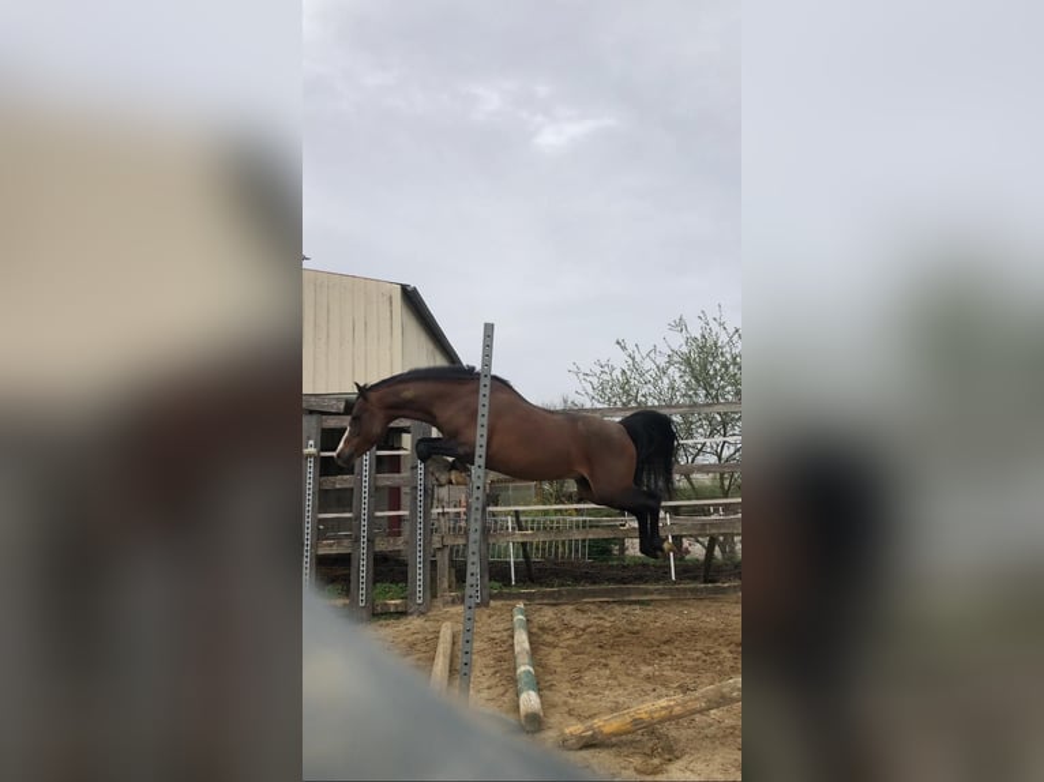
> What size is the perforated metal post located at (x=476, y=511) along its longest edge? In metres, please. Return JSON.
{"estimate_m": 1.85}
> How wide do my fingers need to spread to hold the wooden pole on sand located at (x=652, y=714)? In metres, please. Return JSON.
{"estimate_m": 0.11}
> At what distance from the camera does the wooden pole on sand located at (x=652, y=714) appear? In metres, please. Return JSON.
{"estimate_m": 4.03}
